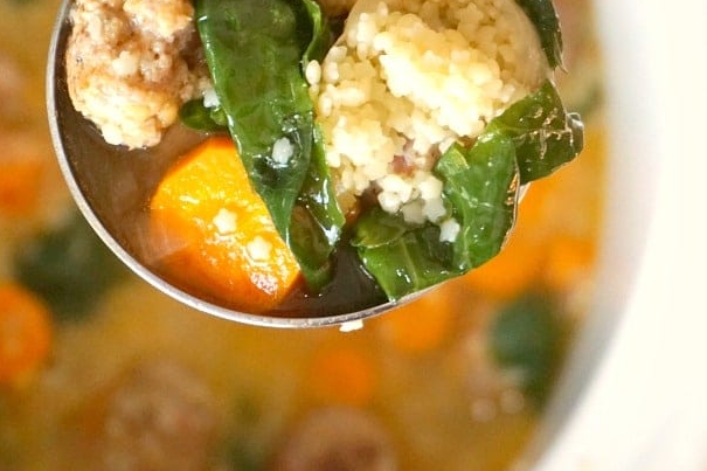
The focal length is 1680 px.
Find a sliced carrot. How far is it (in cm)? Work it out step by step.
Pixel: (220, 230)
Edge pixels: (181, 158), (264, 309)
Size in pixels = √((264 - 181)² + (309 - 158)²) = 172 px
True size ≈ 2.9 cm
Distance from the camera = focal length · true size / size in pixels = 1680 · 2.9 / 172 = 28.3 cm
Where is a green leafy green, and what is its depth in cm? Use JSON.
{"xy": [268, 81], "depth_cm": 26.0}
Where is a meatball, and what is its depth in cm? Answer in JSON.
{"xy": [134, 44], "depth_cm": 25.7}
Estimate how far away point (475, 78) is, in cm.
24.5
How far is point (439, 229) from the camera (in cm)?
26.8
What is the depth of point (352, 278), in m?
0.280
